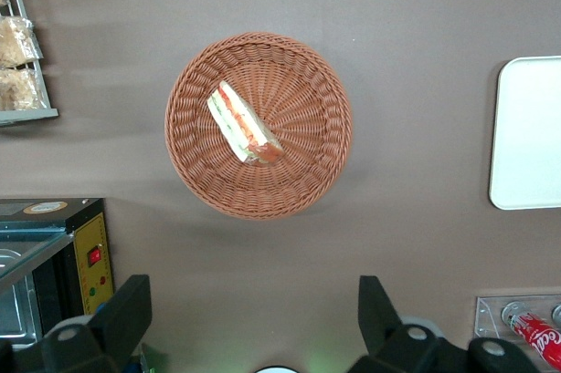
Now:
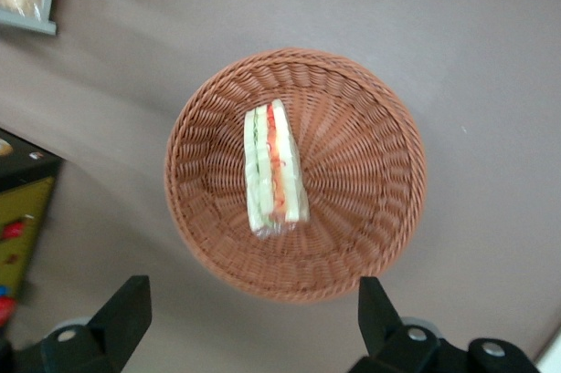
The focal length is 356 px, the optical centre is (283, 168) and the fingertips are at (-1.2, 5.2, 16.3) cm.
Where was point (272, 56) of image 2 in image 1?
[203, 54]
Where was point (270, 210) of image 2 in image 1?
[247, 144]
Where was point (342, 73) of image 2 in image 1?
[251, 42]
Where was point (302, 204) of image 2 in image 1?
[269, 135]
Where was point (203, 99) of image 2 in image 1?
[174, 104]
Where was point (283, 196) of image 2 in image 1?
[251, 132]
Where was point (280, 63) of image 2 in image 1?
[211, 56]
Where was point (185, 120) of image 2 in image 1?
[170, 124]
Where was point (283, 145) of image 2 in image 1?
[238, 104]
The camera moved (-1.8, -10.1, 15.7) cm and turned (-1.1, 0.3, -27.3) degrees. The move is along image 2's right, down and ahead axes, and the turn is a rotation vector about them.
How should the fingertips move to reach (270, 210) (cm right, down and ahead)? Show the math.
In image 1: (247, 144)
Lens distortion: small
Without the rotation = (247, 144) rotated by (1.1, -0.3, 27.3) degrees = (262, 123)
Shift in y = 123 - 210 = -87 px
Pixels from centre = 123 - 168 = -45 px
Depth = (focal length × move down - pixels from centre × move ahead) / shift = (356 × (-10.1) - (-45) × 15.7) / (-87) = (-3595.6 - (-706.5)) / (-87) = -2889.1 / (-87) = 33.2 cm
Right of the camera = (x - centre x) × depth / focal length = (270 - 283) × 33.2 / 356 = -1.2 cm
Down from the camera = (y - centre y) × depth / focal length = (210 - 168) × 33.2 / 356 = 3.9 cm
From the fingertips = (right, down, depth) - fingertips = (-1.2, 3.9, 33.2) - (-1.2, 5.2, 16.3) = (0.0, -1.3, 16.9) cm
If I closed now, would that point be between the fingertips? no
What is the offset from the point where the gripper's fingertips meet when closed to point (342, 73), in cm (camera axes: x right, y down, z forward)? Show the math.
In image 1: (251, 42)
Lens distortion: small
Without the rotation = (251, 42) rotated by (1.1, -0.3, 27.3) degrees = (312, 33)
Shift in y = 33 - 73 = -40 px
Pixels from centre = 33 - 168 = -135 px
Depth = (focal length × move down - pixels from centre × move ahead) / shift = (356 × (-10.1) - (-135) × 15.7) / (-40) = (-3595.6 - (-2119.5)) / (-40) = -1476.1 / (-40) = 36.9 cm
Right of the camera = (x - centre x) × depth / focal length = (342 - 283) × 36.9 / 356 = 6.1 cm
Down from the camera = (y - centre y) × depth / focal length = (73 - 168) × 36.9 / 356 = -9.8 cm
From the fingertips = (right, down, depth) - fingertips = (6.1, -9.8, 36.9) - (-1.2, 5.2, 16.3) = (7.3, -15.0, 20.6) cm
If I closed now, would that point be between the fingertips? no
